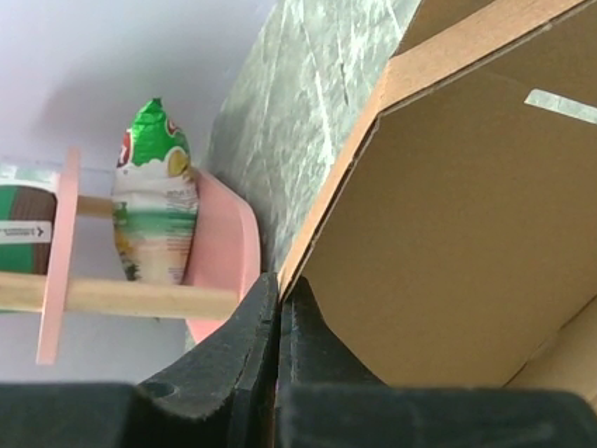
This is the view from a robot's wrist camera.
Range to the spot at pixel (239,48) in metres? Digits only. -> 0.713
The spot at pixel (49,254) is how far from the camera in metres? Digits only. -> 0.501
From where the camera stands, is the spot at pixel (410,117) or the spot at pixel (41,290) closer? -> spot at pixel (410,117)
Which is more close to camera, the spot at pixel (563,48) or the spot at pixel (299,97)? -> spot at pixel (563,48)
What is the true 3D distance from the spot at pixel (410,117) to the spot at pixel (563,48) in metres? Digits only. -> 0.039
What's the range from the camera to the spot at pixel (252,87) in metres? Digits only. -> 0.665
